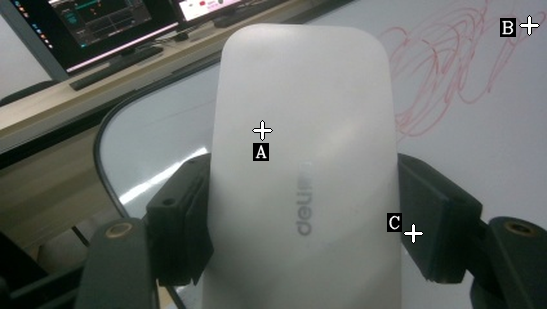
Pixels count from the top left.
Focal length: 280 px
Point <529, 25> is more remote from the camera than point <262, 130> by 135 millimetres.
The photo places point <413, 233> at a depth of 81 millimetres.
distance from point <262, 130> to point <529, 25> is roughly 270 millimetres
